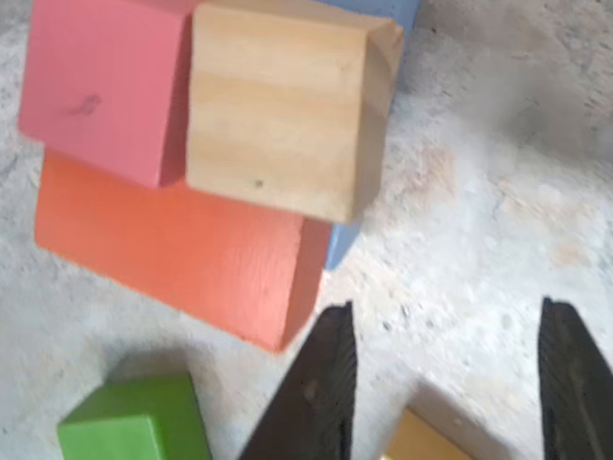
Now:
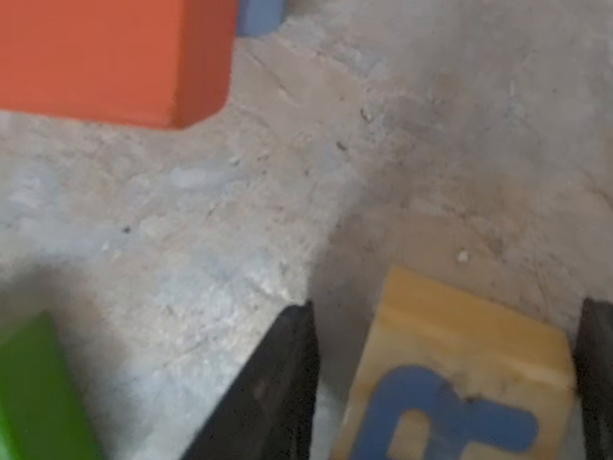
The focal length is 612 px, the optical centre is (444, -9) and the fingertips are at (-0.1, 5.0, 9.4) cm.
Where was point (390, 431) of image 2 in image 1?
out of view
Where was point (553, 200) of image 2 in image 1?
[525, 404]
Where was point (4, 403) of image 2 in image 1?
[164, 440]
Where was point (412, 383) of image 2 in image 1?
out of view
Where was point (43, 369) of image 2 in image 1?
[186, 415]
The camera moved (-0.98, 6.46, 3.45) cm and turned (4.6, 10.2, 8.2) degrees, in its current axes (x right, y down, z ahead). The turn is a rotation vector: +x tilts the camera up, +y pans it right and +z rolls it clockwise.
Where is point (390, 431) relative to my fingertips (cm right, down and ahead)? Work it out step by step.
Same point in image 1: out of view, so can't triangulate
Depth ≈ 8.2 cm
Right of the camera ≈ -0.7 cm
Down from the camera ≈ 5.5 cm
Offset = (right, down, depth) - fingertips = (-0.7, 5.5, 8.2) - (-0.1, 5.0, 9.4) = (-0.6, 0.5, -1.2) cm
Between the fingers? yes
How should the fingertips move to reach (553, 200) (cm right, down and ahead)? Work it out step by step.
Same point in image 1: (525, 404)
Lens distortion: small, but non-square pixels can throw off triangulation
Depth ≈ 9.8 cm
Right of the camera ≈ 1.8 cm
Down from the camera ≈ 3.1 cm
Offset = (right, down, depth) - fingertips = (1.8, 3.1, 9.8) - (-0.1, 5.0, 9.4) = (1.9, -1.9, 0.4) cm
Between the fingers? maybe
